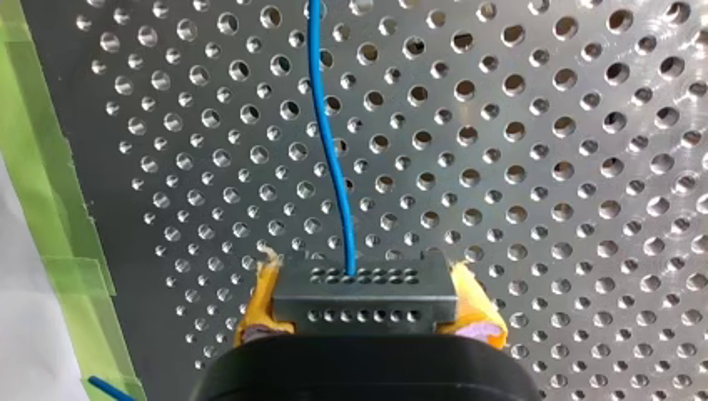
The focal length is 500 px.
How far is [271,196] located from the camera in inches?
10.18

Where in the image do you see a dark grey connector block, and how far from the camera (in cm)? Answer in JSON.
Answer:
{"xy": [364, 314], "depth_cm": 11.2}

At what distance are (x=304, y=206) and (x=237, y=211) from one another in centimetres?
3.7

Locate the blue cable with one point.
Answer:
(333,151)

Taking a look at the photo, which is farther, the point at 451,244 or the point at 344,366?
the point at 451,244

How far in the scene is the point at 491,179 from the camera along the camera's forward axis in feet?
0.764

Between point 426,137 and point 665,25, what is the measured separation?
0.103m

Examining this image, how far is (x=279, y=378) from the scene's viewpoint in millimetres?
78

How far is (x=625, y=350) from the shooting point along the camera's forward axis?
10.21 inches

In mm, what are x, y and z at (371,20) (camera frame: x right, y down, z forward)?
(6, -82, 212)

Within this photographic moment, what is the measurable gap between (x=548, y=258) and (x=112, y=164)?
0.742 ft

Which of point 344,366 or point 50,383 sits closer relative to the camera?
point 344,366

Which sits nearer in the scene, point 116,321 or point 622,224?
point 622,224

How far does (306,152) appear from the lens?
245mm

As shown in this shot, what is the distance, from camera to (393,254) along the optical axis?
0.855 ft

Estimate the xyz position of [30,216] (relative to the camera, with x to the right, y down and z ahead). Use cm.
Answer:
(-18.6, 0.1, 28.8)

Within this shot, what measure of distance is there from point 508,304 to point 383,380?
0.650 ft

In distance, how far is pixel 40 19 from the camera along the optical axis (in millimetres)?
236

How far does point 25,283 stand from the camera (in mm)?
312
